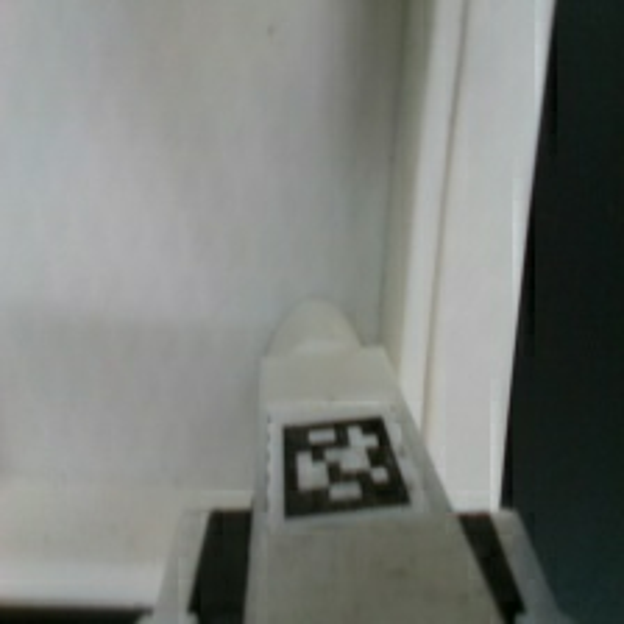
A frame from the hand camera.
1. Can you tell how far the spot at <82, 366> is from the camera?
5.3 in
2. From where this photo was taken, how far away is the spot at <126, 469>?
5.1 in
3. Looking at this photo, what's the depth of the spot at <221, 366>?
5.4 in
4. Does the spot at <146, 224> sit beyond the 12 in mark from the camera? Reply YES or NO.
NO
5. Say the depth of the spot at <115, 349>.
5.3 in
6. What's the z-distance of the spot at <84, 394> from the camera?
5.3 in
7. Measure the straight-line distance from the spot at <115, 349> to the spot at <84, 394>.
0.5 in
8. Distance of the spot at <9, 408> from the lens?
5.2 in
